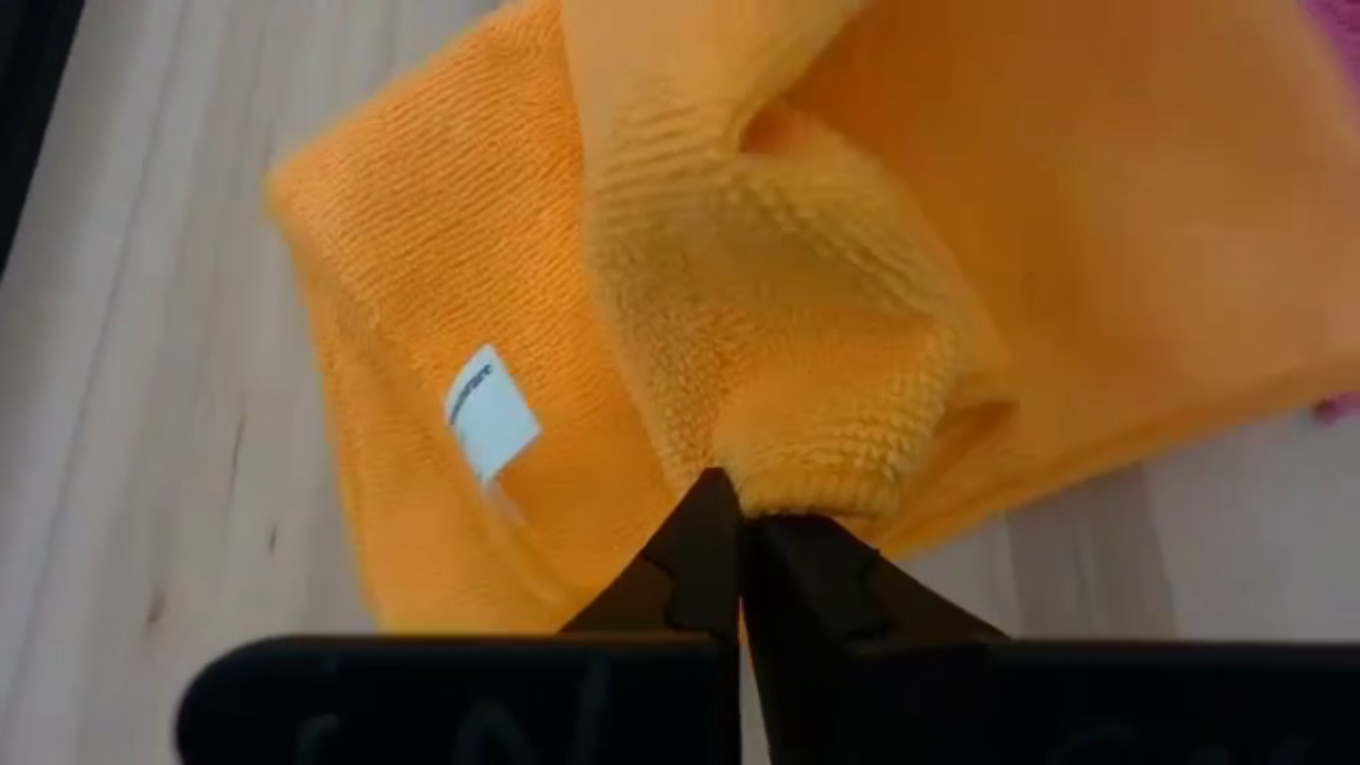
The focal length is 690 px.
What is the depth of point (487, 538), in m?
0.14
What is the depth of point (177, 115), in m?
0.19
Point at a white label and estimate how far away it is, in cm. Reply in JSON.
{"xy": [489, 415], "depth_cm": 13.4}
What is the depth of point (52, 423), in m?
0.16
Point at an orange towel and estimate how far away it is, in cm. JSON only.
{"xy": [819, 479], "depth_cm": 8.7}
